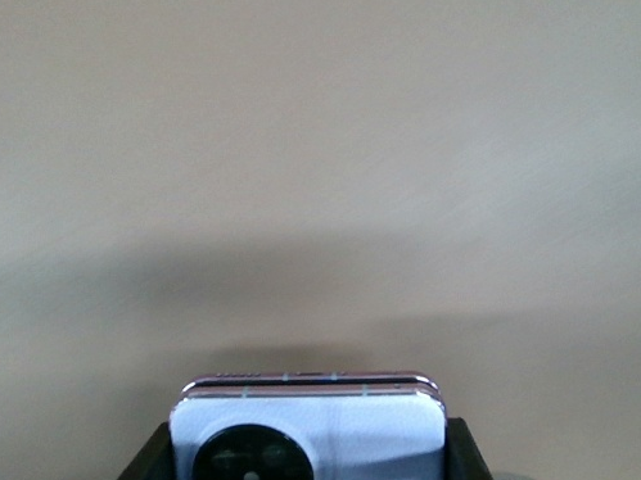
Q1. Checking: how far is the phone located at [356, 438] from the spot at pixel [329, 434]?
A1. 0.3 in

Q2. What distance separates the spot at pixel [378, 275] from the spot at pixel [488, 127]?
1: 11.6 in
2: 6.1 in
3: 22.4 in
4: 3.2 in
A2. 4

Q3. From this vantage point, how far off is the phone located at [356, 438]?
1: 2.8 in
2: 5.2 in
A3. 2

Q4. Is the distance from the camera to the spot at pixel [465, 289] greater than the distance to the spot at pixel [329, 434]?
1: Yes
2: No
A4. 1

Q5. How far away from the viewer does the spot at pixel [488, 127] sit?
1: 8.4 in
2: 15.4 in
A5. 1

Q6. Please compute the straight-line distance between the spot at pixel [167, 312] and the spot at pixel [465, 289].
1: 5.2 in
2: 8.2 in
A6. 1

